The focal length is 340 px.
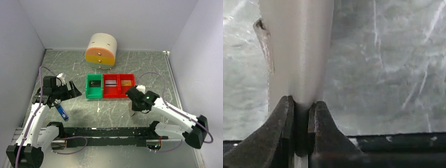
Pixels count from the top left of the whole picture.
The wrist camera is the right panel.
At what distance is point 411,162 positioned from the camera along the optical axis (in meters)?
0.036

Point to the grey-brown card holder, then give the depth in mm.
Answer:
(296,17), 131 mm

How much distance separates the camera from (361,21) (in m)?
0.232

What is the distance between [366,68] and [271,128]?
0.493ft

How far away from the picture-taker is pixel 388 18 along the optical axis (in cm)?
23.1

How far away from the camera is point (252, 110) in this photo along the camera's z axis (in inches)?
10.38

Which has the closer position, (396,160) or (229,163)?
(396,160)

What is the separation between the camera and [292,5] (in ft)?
0.426

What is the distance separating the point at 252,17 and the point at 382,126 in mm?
130

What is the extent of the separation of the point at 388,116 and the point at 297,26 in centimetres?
15.7

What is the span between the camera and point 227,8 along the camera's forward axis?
0.223m

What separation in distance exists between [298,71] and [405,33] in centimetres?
12.0

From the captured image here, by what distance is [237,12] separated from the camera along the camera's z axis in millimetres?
225

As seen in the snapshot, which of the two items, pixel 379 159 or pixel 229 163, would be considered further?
pixel 229 163

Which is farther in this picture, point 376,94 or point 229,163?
point 376,94

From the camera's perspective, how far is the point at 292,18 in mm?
132

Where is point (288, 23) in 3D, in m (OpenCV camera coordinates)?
(-0.018, -0.024, 0.134)

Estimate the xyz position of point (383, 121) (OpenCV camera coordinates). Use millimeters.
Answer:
(39, 29, 272)
